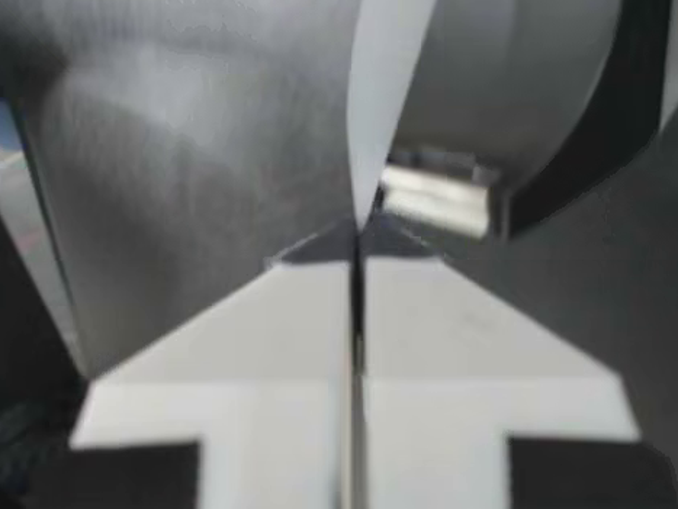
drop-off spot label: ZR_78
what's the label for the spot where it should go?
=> it's ZR_78
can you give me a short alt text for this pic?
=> a blurry close-up of a white two-fingered gripper at a pale strip, with grey surfaces behind it.
Is the point at column 439, row 199 nearer than 8.7 centimetres to the camera or not? (Y/N)
=> N.
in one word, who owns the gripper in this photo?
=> unknown
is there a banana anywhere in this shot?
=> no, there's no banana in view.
Estimate the distance from the camera to the point at column 648, row 52. Use cm.
=> 16.6
